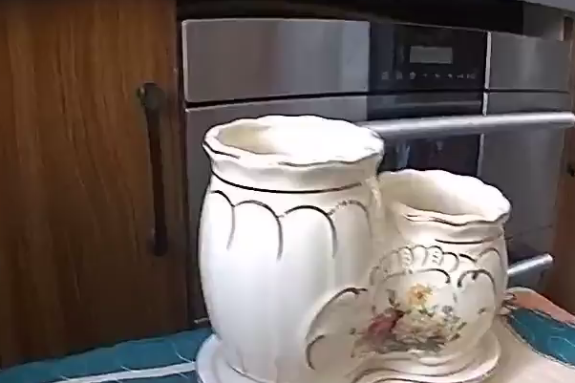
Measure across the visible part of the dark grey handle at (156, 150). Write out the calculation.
Actual size ≈ 15.3 cm
Edge pixels: (150, 81), (165, 254)
Size in pixels = √((165 - 150)² + (254 - 81)²) = 174 px
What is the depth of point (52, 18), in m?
0.417
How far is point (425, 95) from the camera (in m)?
0.603
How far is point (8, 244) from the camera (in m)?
0.469
